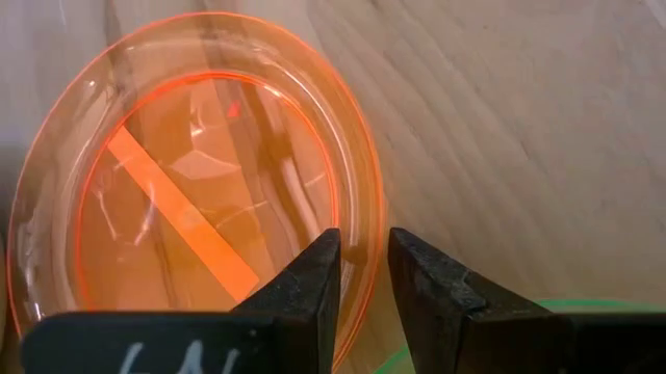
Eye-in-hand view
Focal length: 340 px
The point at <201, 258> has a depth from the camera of 13 centimetres.
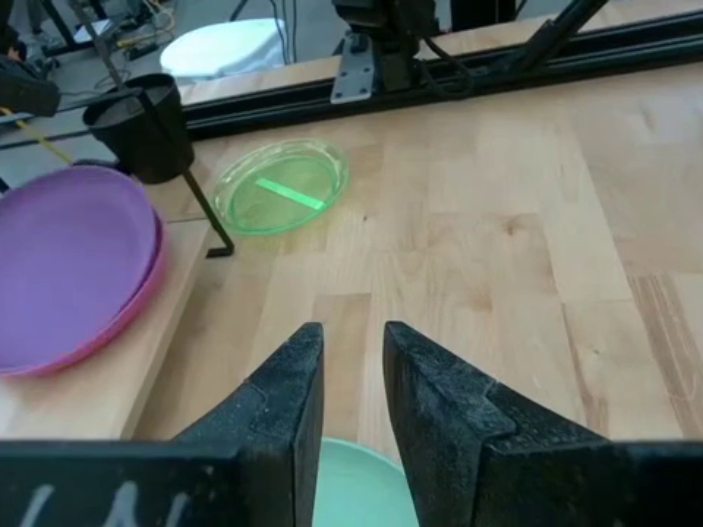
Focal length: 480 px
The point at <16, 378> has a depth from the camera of 35 centimetres.
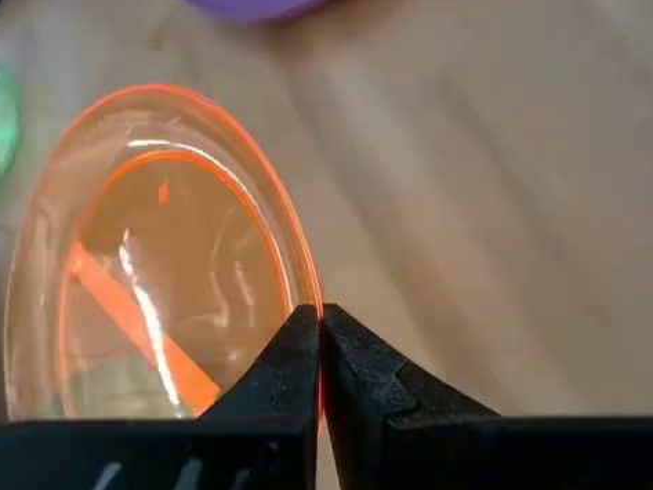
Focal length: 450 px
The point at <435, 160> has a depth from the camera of 23 centimetres.
